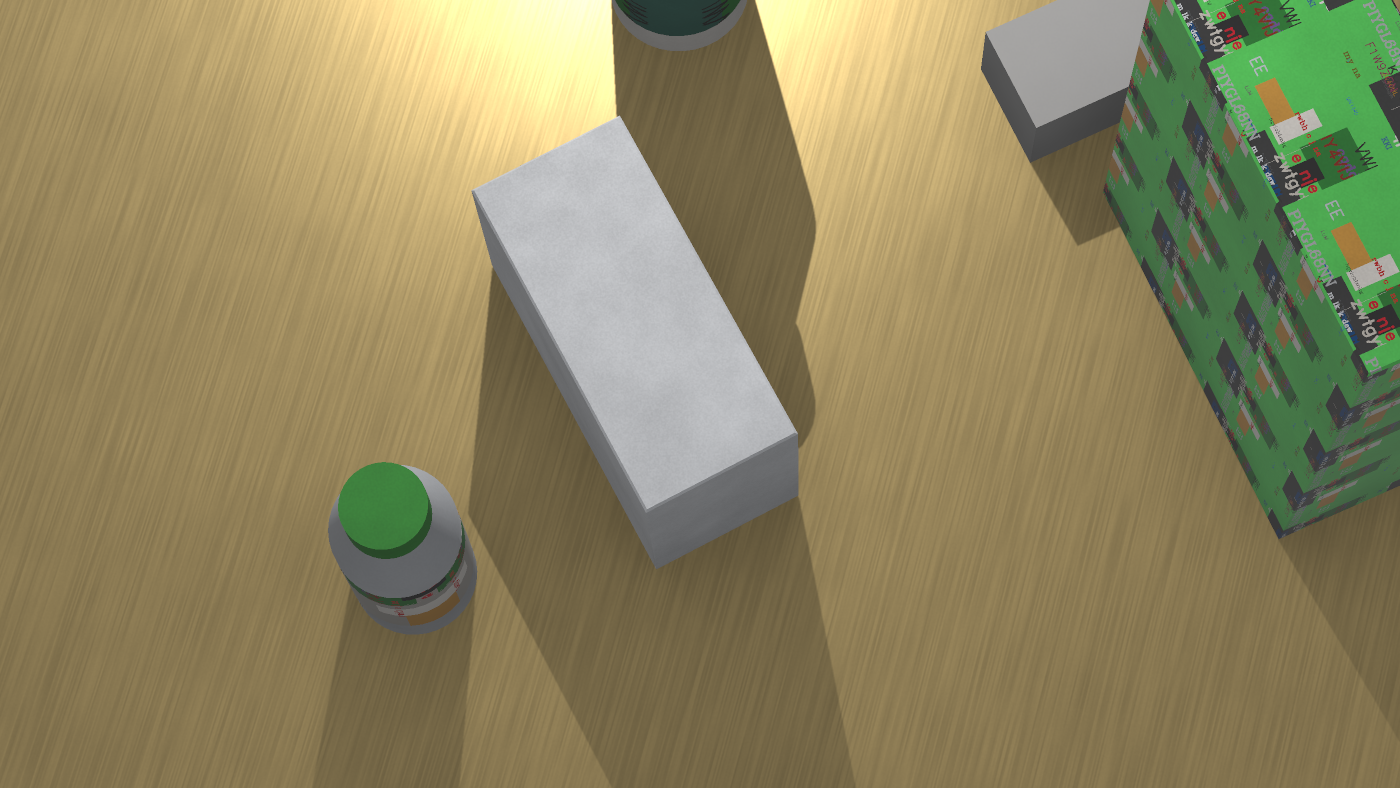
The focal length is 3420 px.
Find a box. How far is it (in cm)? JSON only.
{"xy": [639, 342], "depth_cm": 116.2}
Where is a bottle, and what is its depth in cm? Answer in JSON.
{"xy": [403, 548], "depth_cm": 113.4}
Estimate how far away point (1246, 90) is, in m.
1.053
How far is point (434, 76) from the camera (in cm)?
128.1
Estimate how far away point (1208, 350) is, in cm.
120.4
